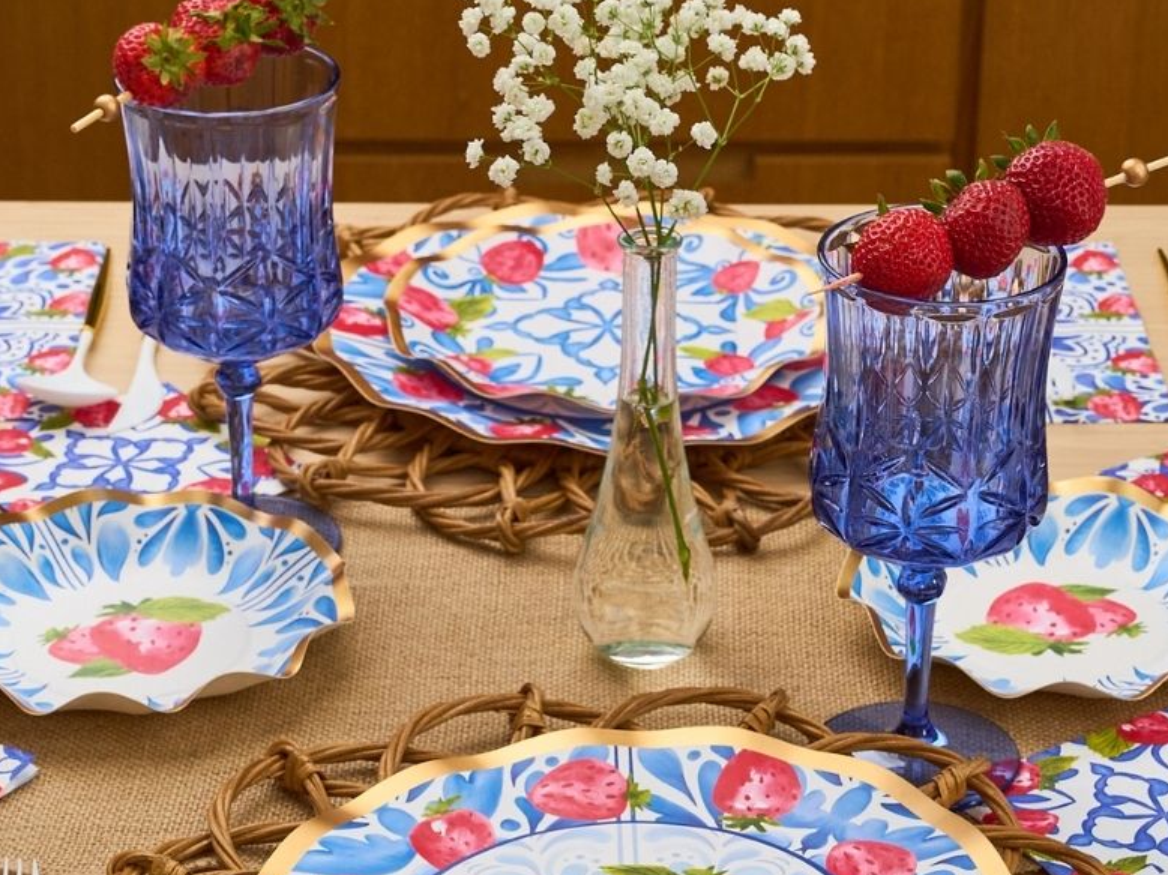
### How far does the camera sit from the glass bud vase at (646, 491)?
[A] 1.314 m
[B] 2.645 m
A

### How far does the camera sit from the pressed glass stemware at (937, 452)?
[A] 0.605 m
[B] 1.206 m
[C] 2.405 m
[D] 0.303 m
B

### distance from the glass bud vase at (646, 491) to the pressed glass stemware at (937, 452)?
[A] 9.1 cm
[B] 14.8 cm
B

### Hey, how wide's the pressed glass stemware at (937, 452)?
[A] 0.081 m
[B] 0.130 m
A

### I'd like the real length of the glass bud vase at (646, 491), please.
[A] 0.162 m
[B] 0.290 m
A

